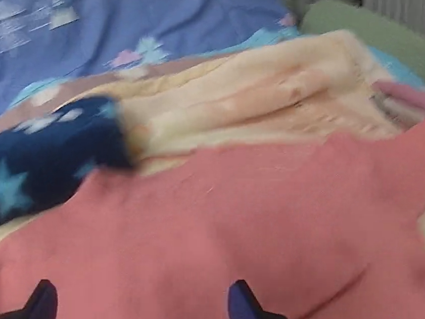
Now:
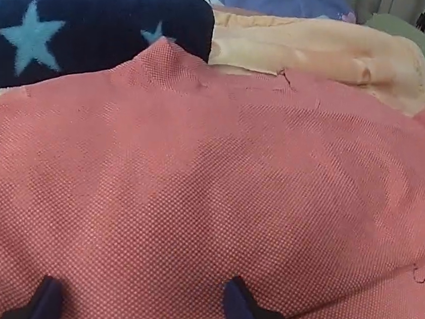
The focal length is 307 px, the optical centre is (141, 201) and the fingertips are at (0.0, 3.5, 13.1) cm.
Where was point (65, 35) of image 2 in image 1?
[30, 181]
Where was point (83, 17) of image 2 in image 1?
[39, 165]
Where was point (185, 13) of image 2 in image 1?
[100, 144]
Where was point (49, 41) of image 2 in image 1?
[19, 189]
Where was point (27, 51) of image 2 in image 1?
[5, 201]
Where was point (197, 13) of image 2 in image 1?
[113, 140]
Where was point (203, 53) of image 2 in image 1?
[130, 161]
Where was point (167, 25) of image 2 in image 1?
[96, 155]
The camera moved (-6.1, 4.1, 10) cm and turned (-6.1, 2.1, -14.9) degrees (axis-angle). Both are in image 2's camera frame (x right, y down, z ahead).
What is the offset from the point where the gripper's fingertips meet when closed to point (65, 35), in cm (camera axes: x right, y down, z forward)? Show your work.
In image 1: (30, 181)
Lens distortion: too large to triangulate
Depth ≈ 19.7 cm
Right of the camera ≈ -5.5 cm
Down from the camera ≈ -12.2 cm
From the fingertips = (right, down, depth) - fingertips = (-5.5, -12.2, 19.7) - (0.0, 3.5, 13.1) = (-5.5, -15.7, 6.6) cm
If I closed now, would that point be between the fingertips? no
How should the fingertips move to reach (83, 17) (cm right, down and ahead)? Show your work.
In image 1: (39, 165)
Lens distortion: too large to triangulate
Depth ≈ 19.2 cm
Right of the camera ≈ -4.2 cm
Down from the camera ≈ -13.4 cm
From the fingertips = (right, down, depth) - fingertips = (-4.2, -13.4, 19.2) - (0.0, 3.5, 13.1) = (-4.2, -16.9, 6.1) cm
If I closed now, would that point be between the fingertips? no
